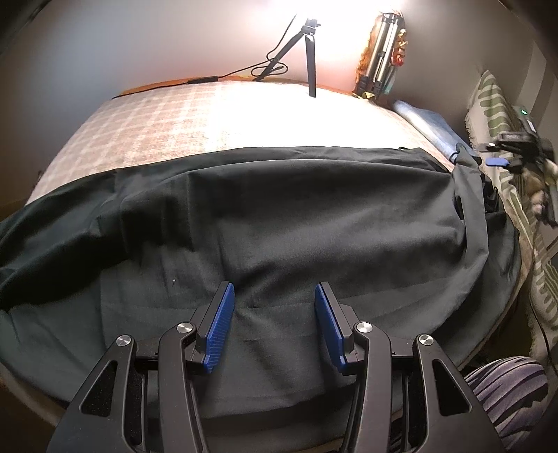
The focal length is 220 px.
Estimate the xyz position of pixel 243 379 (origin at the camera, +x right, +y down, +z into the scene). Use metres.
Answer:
(-0.016, 0.073, 0.085)

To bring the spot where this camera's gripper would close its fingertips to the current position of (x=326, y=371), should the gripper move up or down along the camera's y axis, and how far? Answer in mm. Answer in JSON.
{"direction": "down", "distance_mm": 37}

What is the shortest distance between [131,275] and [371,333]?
13.2 centimetres

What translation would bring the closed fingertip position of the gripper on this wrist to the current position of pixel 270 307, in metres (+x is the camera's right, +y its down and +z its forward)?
(-0.003, 0.006, -0.021)

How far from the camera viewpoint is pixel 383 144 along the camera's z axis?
0.279m

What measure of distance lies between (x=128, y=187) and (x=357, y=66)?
0.597 meters

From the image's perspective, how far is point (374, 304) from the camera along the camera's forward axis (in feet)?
0.377

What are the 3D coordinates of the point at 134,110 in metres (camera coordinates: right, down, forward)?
(-0.229, -0.194, 0.251)

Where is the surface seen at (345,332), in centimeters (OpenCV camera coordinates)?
(2.7, 3.9, 7.2)

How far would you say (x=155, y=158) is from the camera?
178 millimetres

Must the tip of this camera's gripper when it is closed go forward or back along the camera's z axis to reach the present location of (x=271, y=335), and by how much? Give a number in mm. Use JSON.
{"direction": "back", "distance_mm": 32}

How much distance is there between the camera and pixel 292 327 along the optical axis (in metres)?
0.103

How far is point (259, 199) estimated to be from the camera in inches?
5.29

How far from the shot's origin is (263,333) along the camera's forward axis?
0.326 ft

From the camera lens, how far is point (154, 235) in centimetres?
12.0

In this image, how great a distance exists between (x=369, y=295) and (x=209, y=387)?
0.105 metres

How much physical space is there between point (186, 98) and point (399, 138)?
1.253ft

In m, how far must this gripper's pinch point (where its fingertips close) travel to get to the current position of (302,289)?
0.021

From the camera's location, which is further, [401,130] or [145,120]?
[401,130]

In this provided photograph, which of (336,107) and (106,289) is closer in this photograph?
(106,289)

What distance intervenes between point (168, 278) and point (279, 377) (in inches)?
3.21

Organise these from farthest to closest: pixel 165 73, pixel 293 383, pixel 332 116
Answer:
pixel 165 73
pixel 332 116
pixel 293 383

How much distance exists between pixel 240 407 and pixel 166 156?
0.686 feet

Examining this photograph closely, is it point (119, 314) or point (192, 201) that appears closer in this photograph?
point (119, 314)

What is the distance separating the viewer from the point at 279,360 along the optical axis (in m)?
0.091

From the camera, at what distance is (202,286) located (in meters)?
0.111

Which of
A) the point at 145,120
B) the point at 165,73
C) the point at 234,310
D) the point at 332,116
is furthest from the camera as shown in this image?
the point at 165,73
